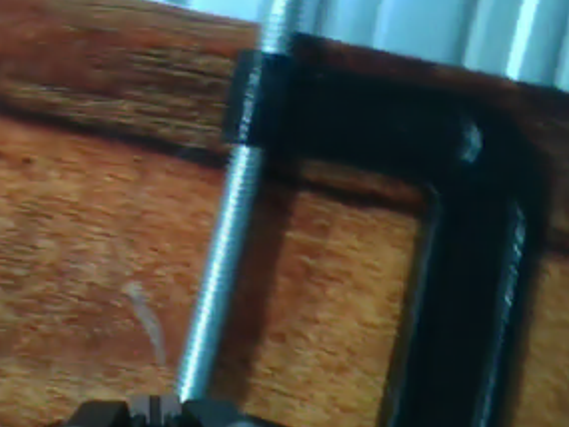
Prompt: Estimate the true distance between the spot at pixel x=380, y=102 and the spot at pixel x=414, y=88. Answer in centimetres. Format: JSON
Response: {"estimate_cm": 1.3}

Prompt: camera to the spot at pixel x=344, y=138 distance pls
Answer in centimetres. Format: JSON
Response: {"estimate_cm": 34.2}

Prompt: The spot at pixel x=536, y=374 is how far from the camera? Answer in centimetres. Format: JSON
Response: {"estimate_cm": 35.2}

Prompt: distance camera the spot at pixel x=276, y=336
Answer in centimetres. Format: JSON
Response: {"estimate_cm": 34.9}

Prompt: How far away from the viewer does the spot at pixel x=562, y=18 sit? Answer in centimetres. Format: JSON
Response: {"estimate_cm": 35.7}

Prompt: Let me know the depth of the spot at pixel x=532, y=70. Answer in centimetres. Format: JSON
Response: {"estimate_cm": 35.9}

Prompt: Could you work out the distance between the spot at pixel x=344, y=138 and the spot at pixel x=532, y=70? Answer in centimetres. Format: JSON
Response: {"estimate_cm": 7.8}

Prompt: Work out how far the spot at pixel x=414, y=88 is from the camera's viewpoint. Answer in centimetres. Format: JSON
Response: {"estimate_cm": 34.3}

